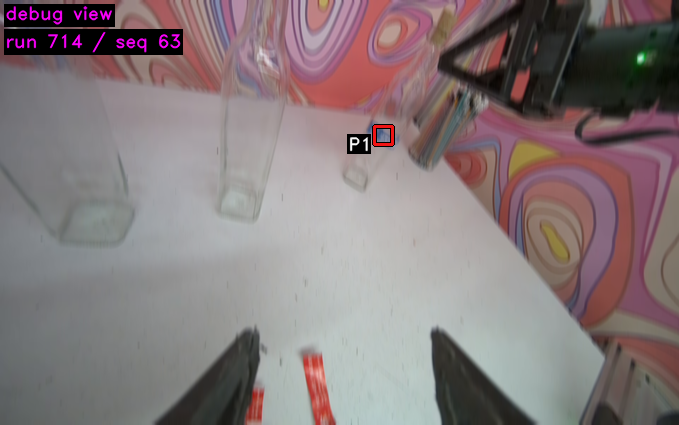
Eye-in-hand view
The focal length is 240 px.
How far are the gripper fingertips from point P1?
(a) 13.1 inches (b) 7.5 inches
(a) 13.1 inches
